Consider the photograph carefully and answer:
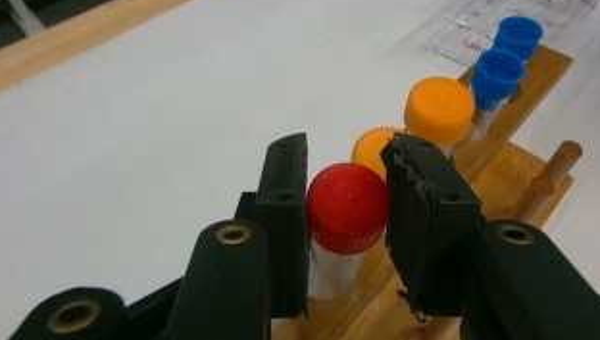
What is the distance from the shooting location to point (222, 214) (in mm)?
256

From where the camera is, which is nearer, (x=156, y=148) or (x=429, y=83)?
(x=429, y=83)

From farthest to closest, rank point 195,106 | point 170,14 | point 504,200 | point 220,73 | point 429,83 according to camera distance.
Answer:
point 170,14 > point 220,73 > point 195,106 > point 504,200 > point 429,83

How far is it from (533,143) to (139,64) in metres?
0.310

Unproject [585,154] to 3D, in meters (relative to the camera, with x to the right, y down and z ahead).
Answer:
(0.189, -0.010, 0.270)

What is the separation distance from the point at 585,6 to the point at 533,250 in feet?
1.363

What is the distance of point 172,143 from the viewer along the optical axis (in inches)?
11.56

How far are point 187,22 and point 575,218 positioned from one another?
13.61 inches

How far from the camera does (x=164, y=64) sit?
348mm

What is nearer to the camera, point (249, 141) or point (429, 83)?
point (429, 83)

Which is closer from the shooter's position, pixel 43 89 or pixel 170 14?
pixel 43 89

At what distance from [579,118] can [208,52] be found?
0.956ft

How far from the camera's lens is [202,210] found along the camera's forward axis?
0.258 meters

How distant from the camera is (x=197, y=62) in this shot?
0.347m

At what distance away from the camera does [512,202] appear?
9.19 inches

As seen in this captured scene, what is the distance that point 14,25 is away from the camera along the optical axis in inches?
58.52

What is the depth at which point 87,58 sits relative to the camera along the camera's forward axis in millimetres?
357

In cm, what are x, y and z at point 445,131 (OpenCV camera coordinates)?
(4.5, -1.2, 12.8)

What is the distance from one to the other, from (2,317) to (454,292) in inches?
9.59

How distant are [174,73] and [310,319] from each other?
0.266 metres

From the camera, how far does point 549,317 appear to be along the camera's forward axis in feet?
0.169

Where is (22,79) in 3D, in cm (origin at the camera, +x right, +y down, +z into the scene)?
(-24.7, -8.0, 37.1)

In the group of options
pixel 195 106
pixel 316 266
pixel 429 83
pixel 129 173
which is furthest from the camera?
pixel 195 106
